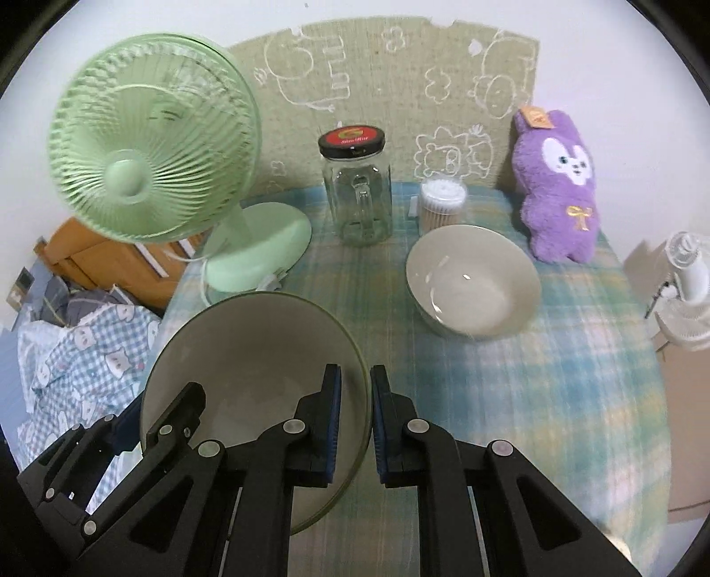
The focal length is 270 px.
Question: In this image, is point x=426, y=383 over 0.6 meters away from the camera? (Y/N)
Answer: N

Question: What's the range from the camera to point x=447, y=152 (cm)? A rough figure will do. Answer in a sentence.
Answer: Along the camera's viewing axis, point x=447, y=152 is 35 centimeters out.

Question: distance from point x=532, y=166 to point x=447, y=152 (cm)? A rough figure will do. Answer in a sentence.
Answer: The segment joining point x=532, y=166 and point x=447, y=152 has a length of 13 centimeters.

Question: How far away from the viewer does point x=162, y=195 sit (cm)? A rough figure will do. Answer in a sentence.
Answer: The z-distance from the camera to point x=162, y=195 is 17 centimeters.

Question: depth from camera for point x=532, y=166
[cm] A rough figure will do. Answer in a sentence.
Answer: The estimated depth of point x=532, y=166 from the camera is 26 centimeters.

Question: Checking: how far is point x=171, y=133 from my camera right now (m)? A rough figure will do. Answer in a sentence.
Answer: The estimated depth of point x=171, y=133 from the camera is 0.13 meters.

